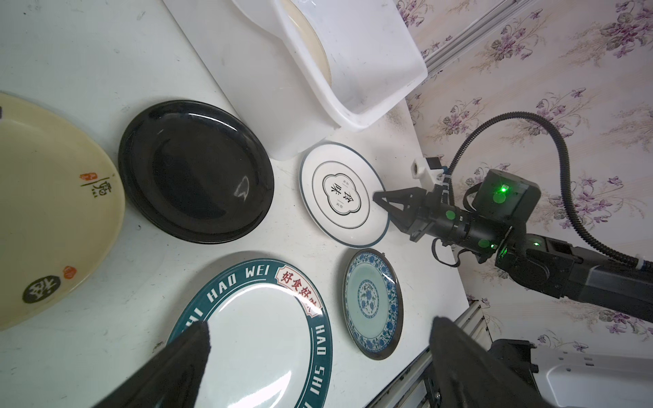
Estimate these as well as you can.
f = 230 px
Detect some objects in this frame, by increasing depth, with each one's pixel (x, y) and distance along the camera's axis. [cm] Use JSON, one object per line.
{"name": "white plastic bin", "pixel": [257, 54], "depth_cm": 23.2}
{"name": "black plate", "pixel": [193, 169], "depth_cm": 24.5}
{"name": "white plate with blue rim", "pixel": [271, 341], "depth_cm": 25.1}
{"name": "white plate with blue rim", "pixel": [372, 300], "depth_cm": 37.8}
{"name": "white plate with blue rim", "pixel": [338, 185], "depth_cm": 41.0}

